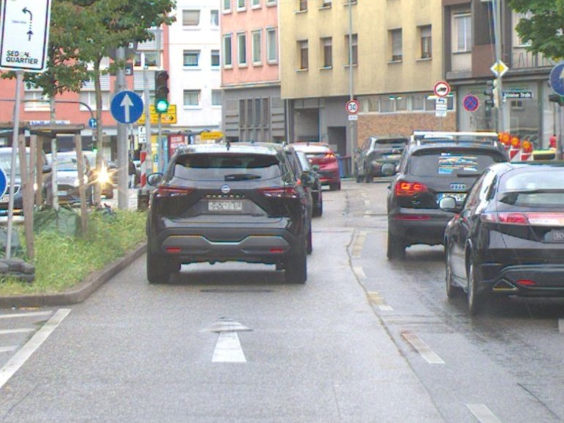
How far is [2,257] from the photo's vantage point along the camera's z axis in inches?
974

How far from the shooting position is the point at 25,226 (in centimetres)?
2730

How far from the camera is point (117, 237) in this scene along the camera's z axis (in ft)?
106

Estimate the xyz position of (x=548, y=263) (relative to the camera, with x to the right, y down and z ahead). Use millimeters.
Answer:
(2411, 469, 22804)

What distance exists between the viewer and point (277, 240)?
1100 inches

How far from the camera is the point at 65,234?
3035 centimetres

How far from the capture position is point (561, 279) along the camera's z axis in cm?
2253

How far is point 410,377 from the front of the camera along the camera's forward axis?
16.9 metres

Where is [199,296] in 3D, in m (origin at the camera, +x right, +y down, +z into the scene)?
(-0.81, 0.84, 24.91)

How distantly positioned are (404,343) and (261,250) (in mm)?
8567

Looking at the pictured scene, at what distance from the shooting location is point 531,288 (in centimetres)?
2294

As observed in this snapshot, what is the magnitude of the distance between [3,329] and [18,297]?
12.0ft

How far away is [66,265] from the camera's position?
1012 inches

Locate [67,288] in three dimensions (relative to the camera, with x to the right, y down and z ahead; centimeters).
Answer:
(-208, 74, 2444)

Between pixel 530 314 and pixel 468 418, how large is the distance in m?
8.51
